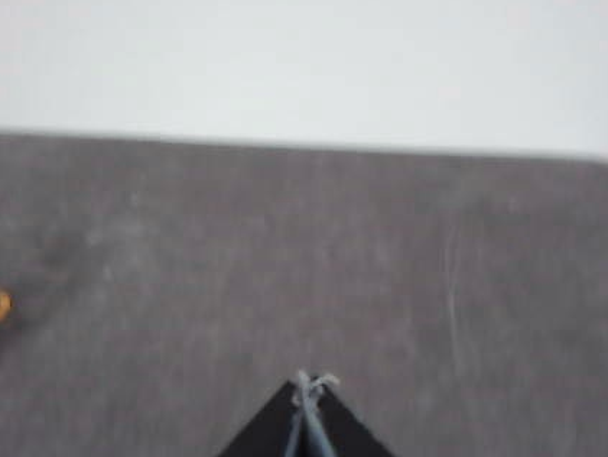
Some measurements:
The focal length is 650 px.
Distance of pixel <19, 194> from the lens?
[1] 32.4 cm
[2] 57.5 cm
2
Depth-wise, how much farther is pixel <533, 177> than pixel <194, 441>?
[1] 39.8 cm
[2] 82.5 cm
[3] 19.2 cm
1
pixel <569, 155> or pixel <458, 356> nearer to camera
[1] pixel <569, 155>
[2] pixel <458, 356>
2
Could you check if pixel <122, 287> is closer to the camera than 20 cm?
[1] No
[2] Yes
1
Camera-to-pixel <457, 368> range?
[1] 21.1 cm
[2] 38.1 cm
2
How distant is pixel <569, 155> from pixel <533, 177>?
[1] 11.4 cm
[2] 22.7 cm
1
